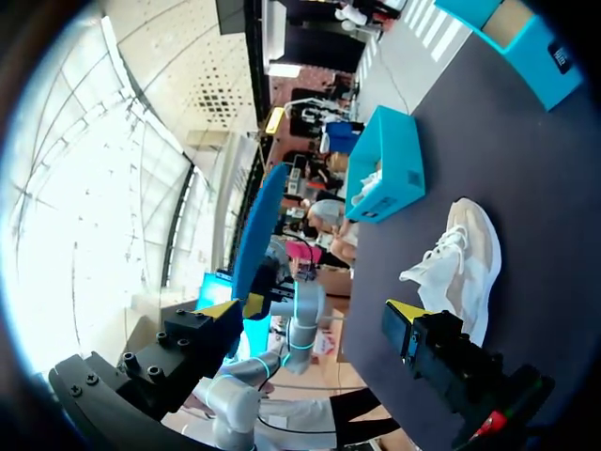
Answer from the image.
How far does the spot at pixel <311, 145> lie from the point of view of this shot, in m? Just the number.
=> 6.46
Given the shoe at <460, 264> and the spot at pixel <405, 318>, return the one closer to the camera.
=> spot at pixel <405, 318>
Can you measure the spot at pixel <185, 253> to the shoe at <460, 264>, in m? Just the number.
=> 6.84
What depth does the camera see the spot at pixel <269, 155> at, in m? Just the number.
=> 6.85
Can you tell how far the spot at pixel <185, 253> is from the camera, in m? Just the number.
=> 5.45
